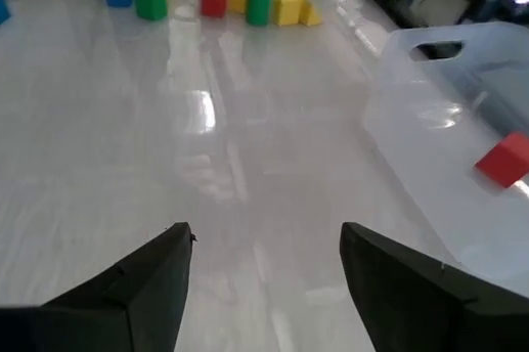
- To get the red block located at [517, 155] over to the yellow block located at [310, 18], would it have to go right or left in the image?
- Left
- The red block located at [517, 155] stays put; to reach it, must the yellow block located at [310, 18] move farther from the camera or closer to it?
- Closer
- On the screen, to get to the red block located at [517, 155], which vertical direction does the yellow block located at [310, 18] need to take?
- Down
